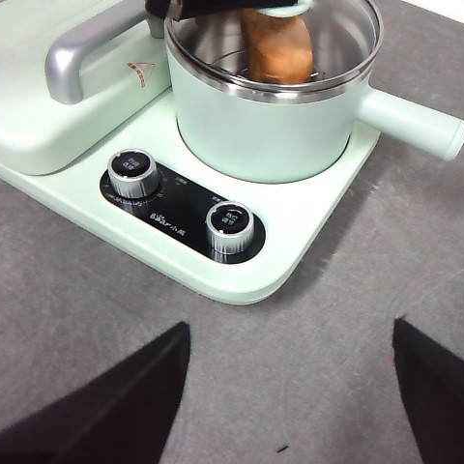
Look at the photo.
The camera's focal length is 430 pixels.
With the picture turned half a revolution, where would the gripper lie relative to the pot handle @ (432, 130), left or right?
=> right
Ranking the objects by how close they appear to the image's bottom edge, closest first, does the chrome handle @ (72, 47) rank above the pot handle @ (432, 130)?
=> no
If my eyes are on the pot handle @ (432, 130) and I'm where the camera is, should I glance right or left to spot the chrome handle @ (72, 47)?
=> left
